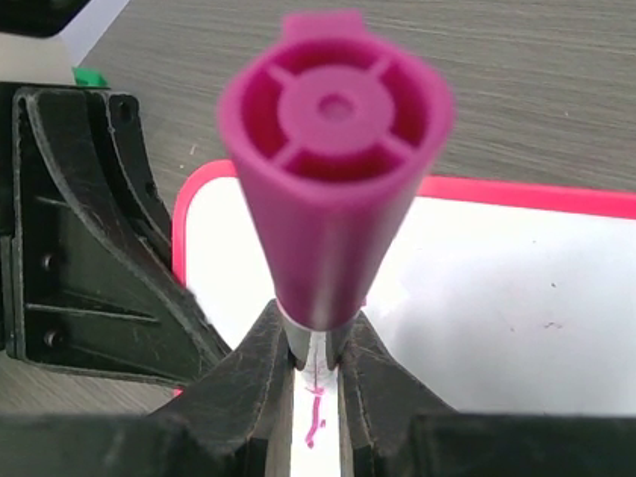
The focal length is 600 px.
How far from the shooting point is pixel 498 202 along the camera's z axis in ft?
0.508

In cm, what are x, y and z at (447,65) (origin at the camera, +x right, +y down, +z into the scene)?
(9.3, -12.4, 42.5)

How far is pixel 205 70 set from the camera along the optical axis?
549 mm

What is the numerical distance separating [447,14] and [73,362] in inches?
14.49

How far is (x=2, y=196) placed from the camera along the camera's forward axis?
0.200 meters

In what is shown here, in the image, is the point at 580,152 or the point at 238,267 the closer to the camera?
the point at 238,267

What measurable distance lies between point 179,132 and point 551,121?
308 millimetres

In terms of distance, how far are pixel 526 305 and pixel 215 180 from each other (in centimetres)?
10.4

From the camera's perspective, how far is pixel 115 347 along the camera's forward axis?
0.217 m

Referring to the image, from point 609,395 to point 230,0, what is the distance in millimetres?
537

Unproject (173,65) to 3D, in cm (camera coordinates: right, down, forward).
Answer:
(-13.9, -16.6, 57.3)

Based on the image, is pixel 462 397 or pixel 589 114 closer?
pixel 462 397

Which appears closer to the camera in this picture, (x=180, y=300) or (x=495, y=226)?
(x=495, y=226)

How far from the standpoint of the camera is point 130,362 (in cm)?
21.7

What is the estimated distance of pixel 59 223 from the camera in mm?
215

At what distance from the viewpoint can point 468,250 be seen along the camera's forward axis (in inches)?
6.37

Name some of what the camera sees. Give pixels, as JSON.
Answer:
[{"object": "short pink stroke", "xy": [315, 424]}]

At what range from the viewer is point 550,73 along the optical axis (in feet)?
1.262
